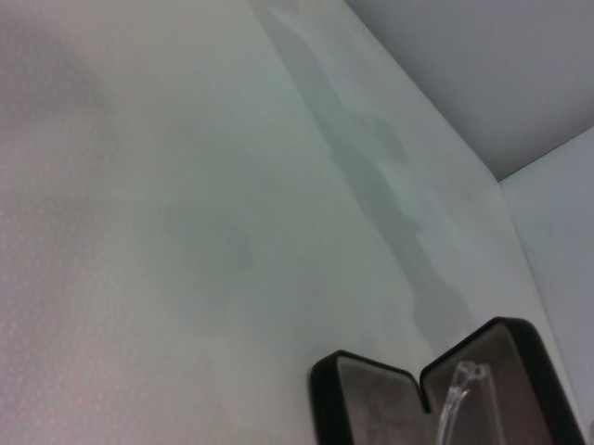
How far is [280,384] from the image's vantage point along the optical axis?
224 mm

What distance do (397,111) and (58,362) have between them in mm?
436

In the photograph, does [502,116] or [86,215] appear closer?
[86,215]

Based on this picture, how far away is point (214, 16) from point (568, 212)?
0.450 meters

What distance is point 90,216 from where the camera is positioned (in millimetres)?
191

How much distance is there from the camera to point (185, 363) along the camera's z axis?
0.630 ft

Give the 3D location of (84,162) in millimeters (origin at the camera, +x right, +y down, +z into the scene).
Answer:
(-77, -22, 200)

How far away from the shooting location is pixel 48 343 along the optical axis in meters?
0.158

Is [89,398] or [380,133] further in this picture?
[380,133]

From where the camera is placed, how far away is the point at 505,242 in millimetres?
605

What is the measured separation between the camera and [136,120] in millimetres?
234

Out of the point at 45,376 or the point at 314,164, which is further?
the point at 314,164

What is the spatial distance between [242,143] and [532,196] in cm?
47.5

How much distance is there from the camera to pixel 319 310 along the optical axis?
271 millimetres

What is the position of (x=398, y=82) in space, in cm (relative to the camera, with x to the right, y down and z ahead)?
(10.0, -14.8, 59.0)

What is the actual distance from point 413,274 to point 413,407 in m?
0.121

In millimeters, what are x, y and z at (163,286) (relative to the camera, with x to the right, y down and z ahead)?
(-50, 22, 201)

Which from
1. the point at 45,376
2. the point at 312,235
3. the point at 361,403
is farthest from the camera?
the point at 312,235

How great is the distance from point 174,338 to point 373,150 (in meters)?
0.279

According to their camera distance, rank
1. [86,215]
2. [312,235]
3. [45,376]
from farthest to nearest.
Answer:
[312,235] → [86,215] → [45,376]

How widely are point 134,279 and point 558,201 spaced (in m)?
0.557

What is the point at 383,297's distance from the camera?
32.9 cm

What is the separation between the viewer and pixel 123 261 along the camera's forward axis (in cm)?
19.3
